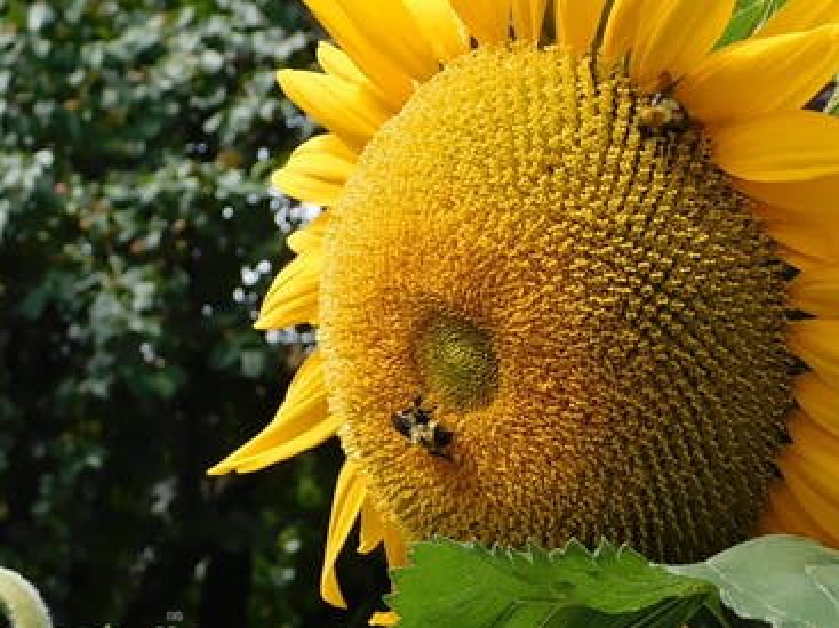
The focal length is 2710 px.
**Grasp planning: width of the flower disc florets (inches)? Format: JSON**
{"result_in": 5}

